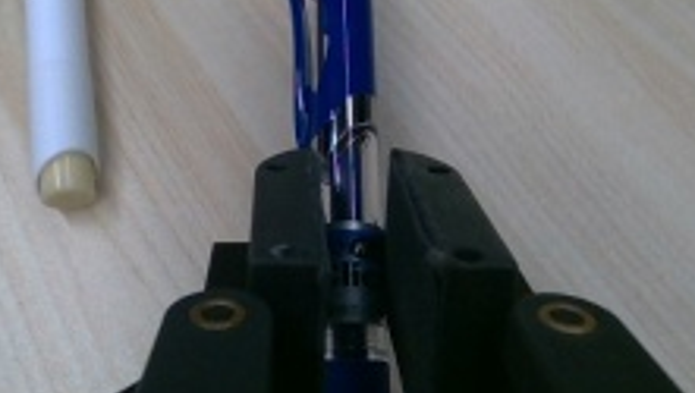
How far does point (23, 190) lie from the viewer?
0.134 meters

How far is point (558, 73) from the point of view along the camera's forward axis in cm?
14.8

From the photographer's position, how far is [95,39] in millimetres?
147

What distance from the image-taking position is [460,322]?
0.235 ft

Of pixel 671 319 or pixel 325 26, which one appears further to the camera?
pixel 671 319

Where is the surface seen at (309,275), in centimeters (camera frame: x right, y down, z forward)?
(-0.4, 0.8, 7.1)

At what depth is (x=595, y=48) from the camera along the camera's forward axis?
0.495 feet

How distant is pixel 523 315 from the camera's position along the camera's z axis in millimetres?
69

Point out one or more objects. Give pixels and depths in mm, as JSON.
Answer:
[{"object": "blue pen", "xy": [331, 14], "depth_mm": 98}]

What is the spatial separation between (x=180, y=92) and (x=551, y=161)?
0.256ft

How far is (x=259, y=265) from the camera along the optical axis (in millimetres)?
71

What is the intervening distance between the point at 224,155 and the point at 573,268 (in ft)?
0.232

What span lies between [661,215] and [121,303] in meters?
0.105

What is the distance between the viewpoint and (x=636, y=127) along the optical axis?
5.70 inches

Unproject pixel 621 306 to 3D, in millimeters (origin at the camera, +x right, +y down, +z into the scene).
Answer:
(49, 20, 131)

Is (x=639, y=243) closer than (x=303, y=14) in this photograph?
No

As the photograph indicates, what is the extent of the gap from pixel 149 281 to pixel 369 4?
6.7 cm

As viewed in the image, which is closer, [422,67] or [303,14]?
[303,14]
